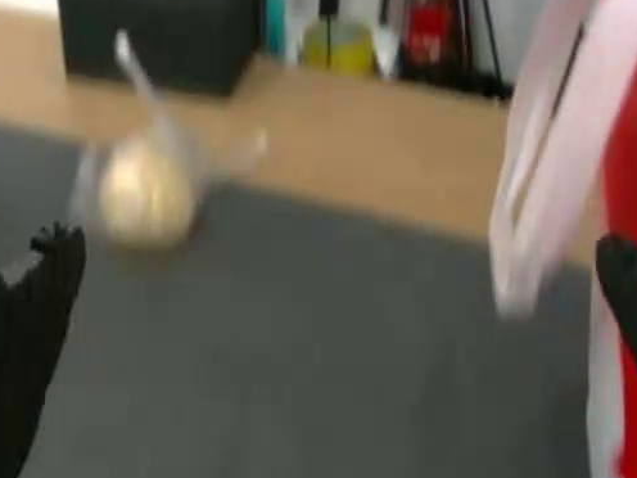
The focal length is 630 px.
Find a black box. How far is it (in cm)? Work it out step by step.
Location: (183, 8)
Edge pixels: (59, 4), (256, 33)
Apparent size = √((256 − 59)² + (33 − 4)²) = 199 px
Actual size ≈ 22.9 cm
Depth = focal length × actual size / apparent size = 630 × 22.9 / 199 = 72.5 cm
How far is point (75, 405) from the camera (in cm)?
40.0
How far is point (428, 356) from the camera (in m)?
0.446
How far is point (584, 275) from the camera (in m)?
0.523
